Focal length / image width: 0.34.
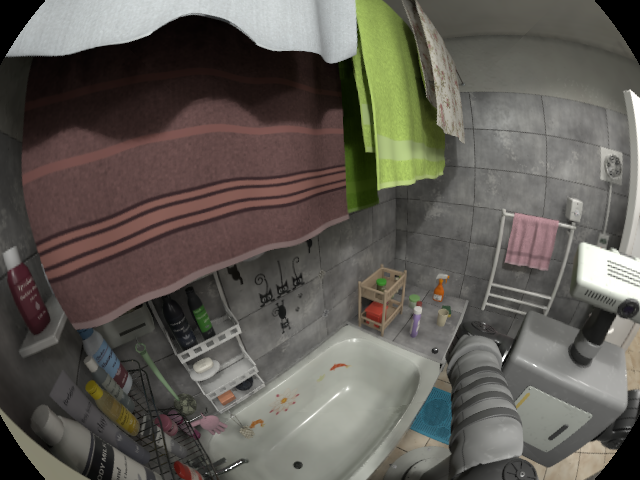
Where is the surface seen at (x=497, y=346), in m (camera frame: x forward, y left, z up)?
(0.284, -0.335, -0.201)

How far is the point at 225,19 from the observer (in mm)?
152

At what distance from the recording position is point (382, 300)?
1152mm

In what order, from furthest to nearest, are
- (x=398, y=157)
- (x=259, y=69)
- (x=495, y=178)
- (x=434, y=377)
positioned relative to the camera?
1. (x=495, y=178)
2. (x=434, y=377)
3. (x=398, y=157)
4. (x=259, y=69)

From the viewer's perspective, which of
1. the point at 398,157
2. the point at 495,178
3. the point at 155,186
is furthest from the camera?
the point at 495,178

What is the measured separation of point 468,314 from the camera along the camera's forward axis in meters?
1.387

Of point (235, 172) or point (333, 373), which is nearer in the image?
point (235, 172)

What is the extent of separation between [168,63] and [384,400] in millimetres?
1631

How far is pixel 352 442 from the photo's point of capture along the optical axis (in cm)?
84.1

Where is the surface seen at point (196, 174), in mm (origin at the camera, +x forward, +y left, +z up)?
(281, 183, 97)

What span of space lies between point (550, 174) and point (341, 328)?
1.660 meters

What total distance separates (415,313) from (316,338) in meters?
0.585

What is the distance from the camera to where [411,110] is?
518mm

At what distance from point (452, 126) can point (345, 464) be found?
1.562m

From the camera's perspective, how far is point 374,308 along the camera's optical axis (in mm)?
1267

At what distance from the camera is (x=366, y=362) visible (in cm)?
118.2

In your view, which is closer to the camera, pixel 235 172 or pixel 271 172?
pixel 235 172

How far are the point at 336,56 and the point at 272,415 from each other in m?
1.426

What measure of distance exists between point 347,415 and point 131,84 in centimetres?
159.4

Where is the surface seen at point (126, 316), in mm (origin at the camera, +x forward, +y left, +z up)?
(411, 531, -210)

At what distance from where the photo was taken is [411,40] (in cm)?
49.6

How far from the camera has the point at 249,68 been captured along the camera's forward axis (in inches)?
11.71

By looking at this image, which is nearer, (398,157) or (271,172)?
(271,172)
